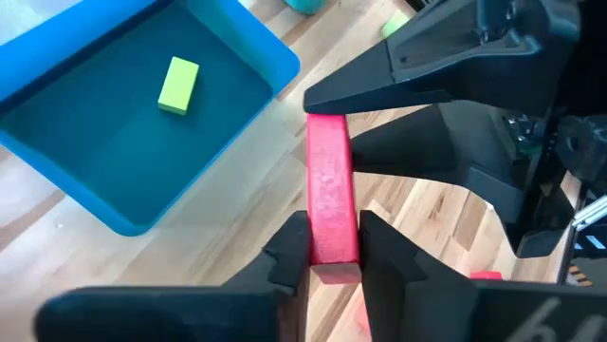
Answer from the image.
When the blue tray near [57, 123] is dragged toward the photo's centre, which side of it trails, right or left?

left

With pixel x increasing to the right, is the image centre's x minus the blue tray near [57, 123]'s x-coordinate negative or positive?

positive

